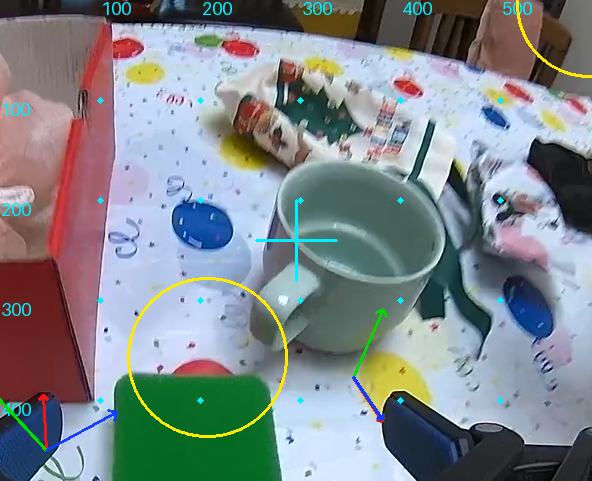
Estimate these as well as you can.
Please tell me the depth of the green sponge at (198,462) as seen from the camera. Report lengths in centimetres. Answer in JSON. {"value_cm": 18.6}
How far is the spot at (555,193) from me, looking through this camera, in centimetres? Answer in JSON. {"value_cm": 42.2}
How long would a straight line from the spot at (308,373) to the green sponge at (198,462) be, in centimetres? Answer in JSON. {"value_cm": 9.3}
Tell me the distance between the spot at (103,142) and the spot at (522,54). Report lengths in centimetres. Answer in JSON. {"value_cm": 109.9}
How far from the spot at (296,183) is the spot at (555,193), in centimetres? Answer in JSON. {"value_cm": 28.7}
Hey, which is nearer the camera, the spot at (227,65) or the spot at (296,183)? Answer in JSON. {"value": "spot at (296,183)"}
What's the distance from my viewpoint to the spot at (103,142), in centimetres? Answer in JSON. {"value_cm": 28.6}
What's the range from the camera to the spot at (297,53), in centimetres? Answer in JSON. {"value_cm": 54.9}
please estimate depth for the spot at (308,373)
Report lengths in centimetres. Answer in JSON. {"value_cm": 26.6}
